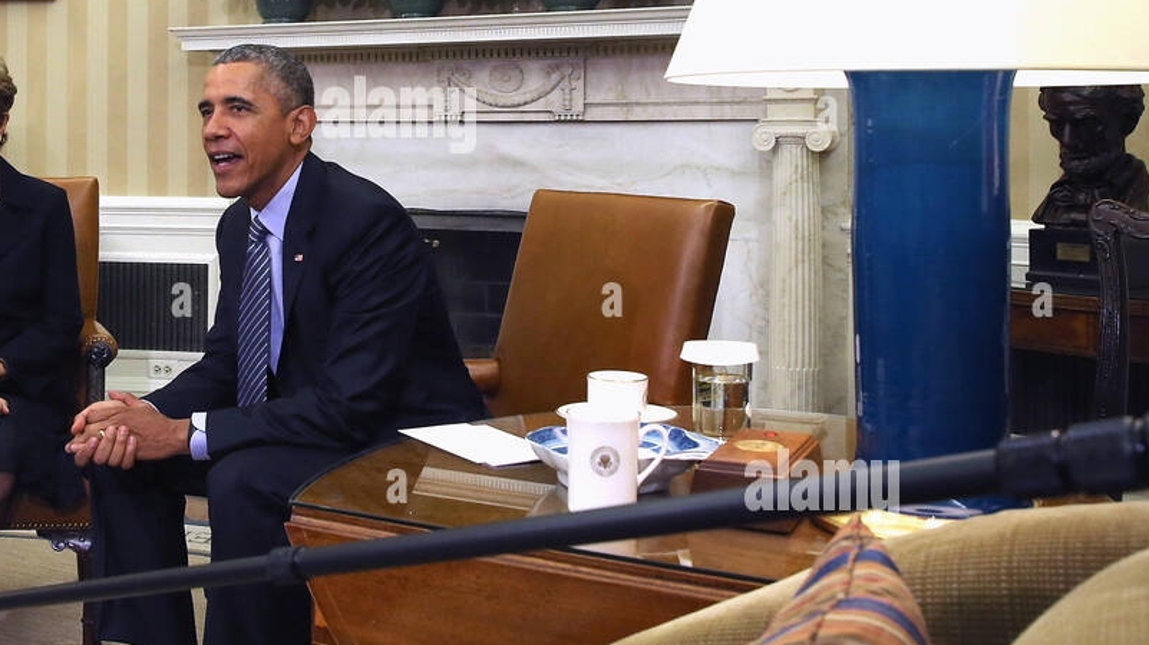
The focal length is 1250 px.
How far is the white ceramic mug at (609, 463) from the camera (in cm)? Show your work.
Edges: (604, 402), (604, 508)
Actual span ≈ 13.3 cm
Span in pixels = 508 − 402 = 106 px
Distance from the camera = focal length × actual span ÷ span in pixels = 1250 × 13.3 ÷ 106 = 156.8 cm
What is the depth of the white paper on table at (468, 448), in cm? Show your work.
Edges: (400, 430), (536, 460)
Actual span ≈ 22.3 cm
Span in pixels = √((536 − 400)² + (460 − 430)²) = 139 px
Distance from the camera = focal length × actual span ÷ span in pixels = 1250 × 22.3 ÷ 139 = 200.5 cm
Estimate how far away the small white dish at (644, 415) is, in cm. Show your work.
Edges: (555, 412), (677, 415)
Actual span ≈ 20.5 cm
Span in pixels = √((677 − 555)² + (415 − 412)²) = 122 px
Distance from the camera = focal length × actual span ÷ span in pixels = 1250 × 20.5 ÷ 122 = 210.0 cm
